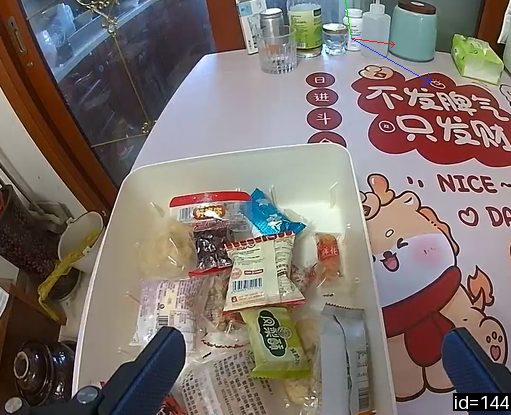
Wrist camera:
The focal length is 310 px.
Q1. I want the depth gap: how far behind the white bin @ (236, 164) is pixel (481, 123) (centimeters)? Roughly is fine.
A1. 10 centimeters

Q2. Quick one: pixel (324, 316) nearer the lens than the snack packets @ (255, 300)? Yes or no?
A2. Yes

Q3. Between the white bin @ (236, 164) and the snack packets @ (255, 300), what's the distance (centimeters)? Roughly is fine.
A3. 15 centimeters

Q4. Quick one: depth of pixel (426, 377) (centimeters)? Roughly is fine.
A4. 22 centimeters

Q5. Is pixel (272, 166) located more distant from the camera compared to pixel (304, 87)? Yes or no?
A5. No

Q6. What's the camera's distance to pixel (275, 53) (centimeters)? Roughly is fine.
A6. 57 centimeters

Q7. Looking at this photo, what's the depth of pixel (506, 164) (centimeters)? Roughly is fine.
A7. 35 centimeters

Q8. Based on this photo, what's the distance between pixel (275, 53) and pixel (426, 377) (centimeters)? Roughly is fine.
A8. 60 centimeters

